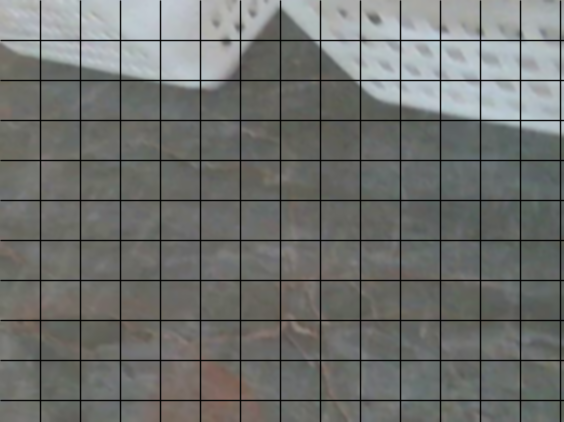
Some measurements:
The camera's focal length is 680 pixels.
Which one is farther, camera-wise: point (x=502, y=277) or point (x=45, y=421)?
Point (x=45, y=421)
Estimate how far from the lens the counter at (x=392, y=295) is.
Around 214 mm
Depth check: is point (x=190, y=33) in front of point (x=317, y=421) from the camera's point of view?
No
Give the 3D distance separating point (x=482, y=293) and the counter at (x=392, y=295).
Around 27 mm
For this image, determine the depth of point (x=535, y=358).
Around 184 mm
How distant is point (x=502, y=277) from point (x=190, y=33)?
Around 162 mm
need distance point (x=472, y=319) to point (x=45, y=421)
Around 156 mm
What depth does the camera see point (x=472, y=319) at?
Around 198 mm
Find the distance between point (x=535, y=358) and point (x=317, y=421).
Around 63 mm
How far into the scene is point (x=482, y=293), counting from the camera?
Around 202 mm
